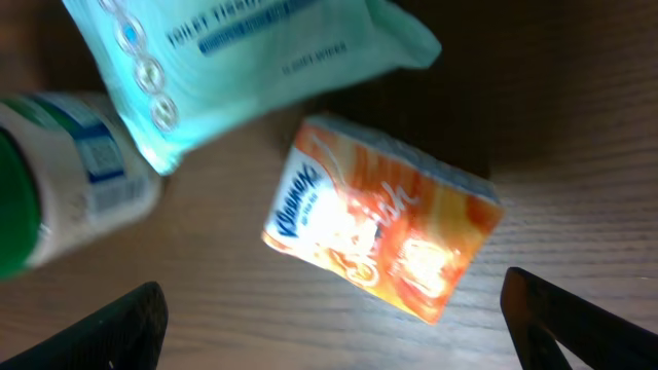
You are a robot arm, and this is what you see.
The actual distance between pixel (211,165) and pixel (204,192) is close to 0.015 metres.
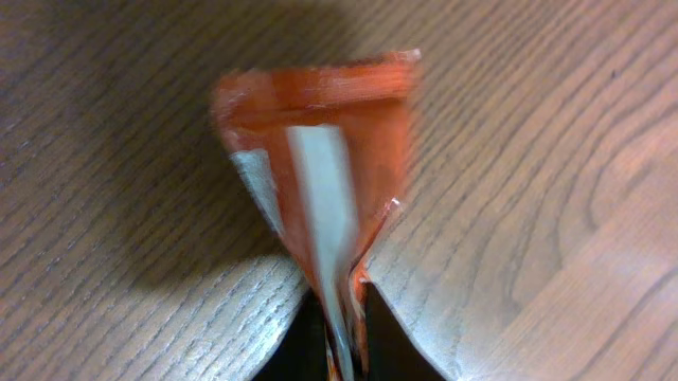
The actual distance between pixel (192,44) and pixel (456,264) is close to 0.120 metres.
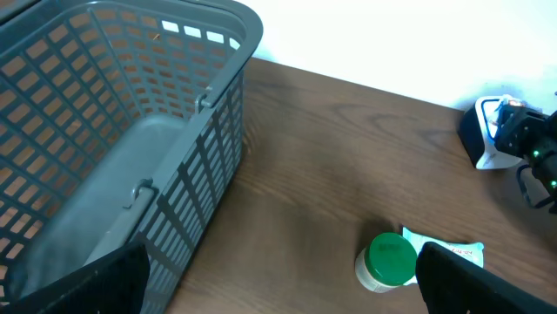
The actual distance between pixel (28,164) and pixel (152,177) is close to 0.300 metres.
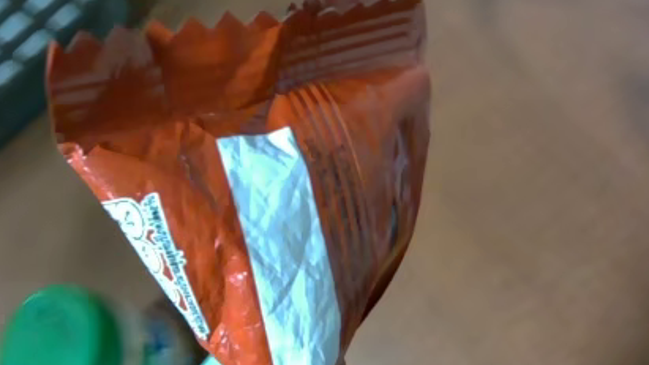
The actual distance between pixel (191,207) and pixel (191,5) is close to 0.395 metres.
